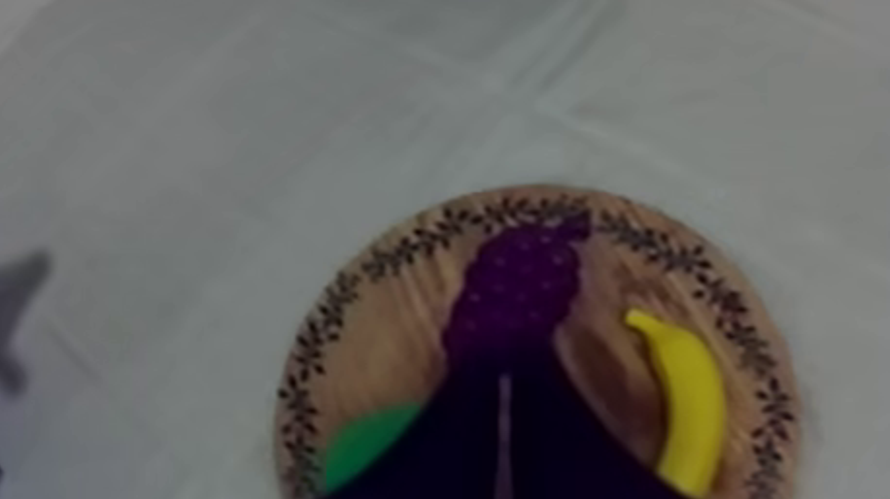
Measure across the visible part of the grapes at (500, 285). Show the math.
True size ~ 6.6 cm
Edges: (464, 272), (568, 310)
Size in pixels = sqrt((568 - 464)**2 + (310 - 272)**2) = 111 px
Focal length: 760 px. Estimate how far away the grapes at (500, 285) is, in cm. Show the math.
Depth = focal length * true size / size in pixels = 760 * 6.6 / 111 = 45.2 cm
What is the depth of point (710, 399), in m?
0.39
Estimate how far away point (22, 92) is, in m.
0.59
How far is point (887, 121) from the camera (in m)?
0.50
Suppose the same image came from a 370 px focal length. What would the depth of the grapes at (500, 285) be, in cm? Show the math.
Depth = focal length * true size / size in pixels = 370 * 6.6 / 111 = 22.0 cm
